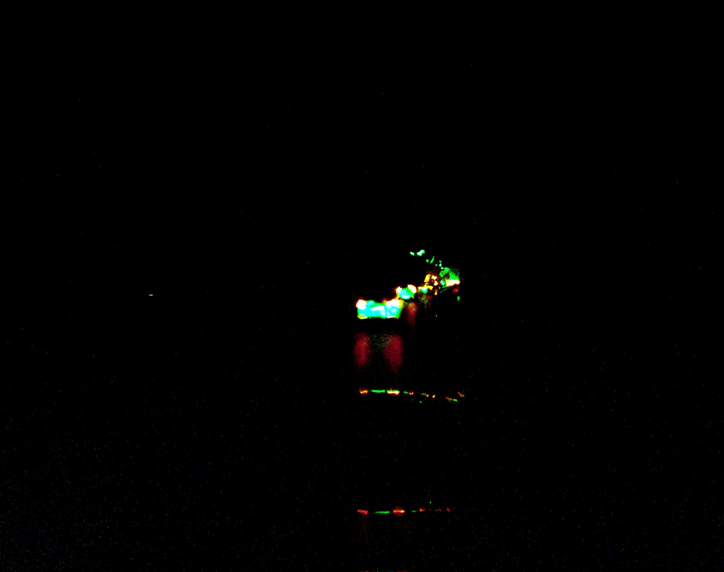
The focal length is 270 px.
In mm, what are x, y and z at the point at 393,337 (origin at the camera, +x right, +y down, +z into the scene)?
(796, 1551, 8055)

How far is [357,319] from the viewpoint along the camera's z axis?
9.89m

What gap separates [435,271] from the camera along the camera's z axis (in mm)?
59537

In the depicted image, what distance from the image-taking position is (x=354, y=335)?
330 inches

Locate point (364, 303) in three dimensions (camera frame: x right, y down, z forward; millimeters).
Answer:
(-82, 701, 9908)

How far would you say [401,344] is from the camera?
7.05 metres

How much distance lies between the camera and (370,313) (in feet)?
32.4

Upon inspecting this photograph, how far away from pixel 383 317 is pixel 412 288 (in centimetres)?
1587

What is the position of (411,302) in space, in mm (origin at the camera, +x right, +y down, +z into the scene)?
(4061, 1675, 24847)

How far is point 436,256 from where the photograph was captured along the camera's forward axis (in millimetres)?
59317

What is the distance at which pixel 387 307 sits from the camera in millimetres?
9842

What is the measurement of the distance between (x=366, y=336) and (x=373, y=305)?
6.15ft

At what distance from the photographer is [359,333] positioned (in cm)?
944

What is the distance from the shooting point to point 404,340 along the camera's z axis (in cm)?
766
